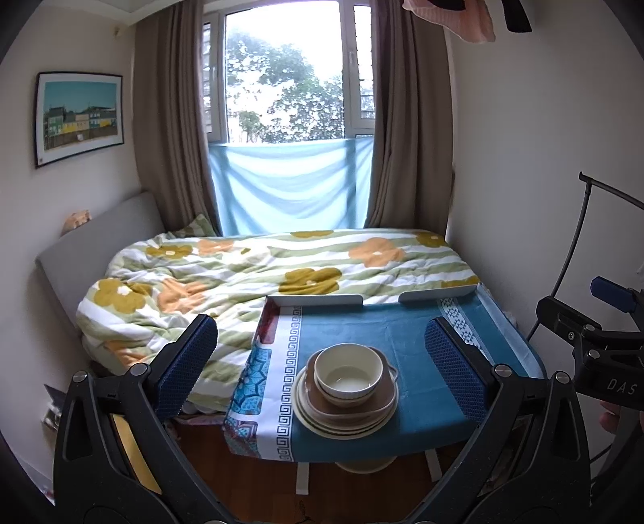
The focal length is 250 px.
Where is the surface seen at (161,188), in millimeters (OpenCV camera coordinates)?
(-1186, -435, 1502)

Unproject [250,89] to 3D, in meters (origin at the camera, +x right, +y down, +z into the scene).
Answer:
(-0.527, -1.148, 1.489)

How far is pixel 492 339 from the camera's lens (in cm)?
49.9

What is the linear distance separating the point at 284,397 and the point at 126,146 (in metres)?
1.91

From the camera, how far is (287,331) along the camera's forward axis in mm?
601

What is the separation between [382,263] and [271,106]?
4.299ft

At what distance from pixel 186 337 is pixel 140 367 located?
0.03 metres

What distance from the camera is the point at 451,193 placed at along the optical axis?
56.21 inches

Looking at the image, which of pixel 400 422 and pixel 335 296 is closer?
pixel 400 422

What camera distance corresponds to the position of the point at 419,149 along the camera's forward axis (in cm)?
139.2

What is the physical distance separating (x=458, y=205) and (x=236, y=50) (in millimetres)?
1955

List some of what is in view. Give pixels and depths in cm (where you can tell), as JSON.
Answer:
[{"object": "dish", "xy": [354, 403], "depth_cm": 33.4}, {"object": "cloth", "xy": [345, 327], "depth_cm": 61.0}, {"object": "bed", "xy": [257, 274], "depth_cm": 119.2}, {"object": "window", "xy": [288, 81]}, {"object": "table", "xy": [423, 419], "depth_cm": 34.7}, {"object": "bowl", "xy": [347, 372], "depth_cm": 41.5}]

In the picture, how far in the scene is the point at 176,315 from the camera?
2.854 feet

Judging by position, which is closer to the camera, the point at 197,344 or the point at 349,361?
the point at 197,344

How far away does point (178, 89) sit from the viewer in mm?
1318

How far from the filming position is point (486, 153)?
971 millimetres

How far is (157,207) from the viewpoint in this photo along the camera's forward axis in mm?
1519

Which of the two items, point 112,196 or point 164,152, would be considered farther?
point 164,152
